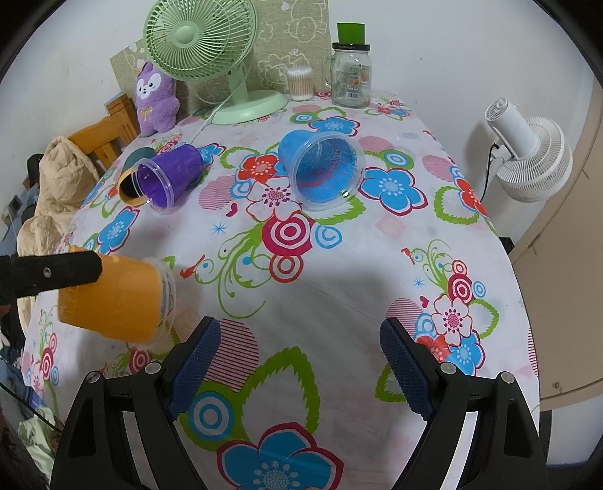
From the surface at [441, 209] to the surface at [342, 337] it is 7.0 in.
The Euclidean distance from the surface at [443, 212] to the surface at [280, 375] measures 9.0 in.
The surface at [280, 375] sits 5.8 in from the camera.
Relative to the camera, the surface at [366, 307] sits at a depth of 6.7 in.
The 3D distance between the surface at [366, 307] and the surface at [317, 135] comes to 5.8 in.
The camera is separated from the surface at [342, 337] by 6.3 in.
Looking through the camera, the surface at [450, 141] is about 21.3 in away.
